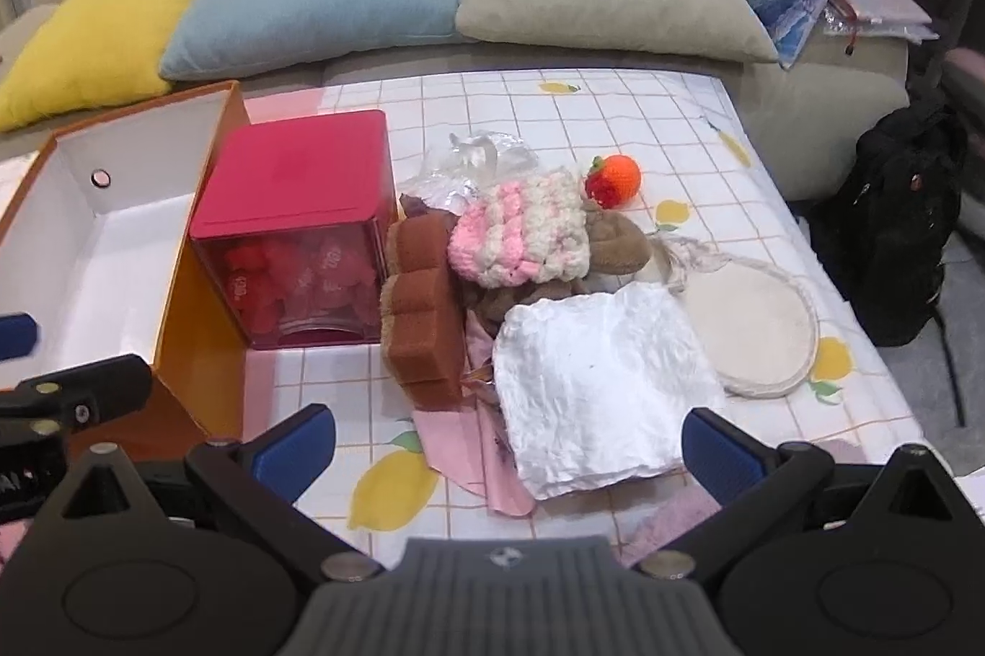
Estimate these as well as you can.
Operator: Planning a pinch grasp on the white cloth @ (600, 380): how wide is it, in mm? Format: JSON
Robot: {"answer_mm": 117}
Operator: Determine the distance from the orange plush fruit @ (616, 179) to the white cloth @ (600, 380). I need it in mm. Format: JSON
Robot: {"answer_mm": 220}
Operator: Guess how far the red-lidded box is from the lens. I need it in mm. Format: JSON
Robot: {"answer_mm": 285}
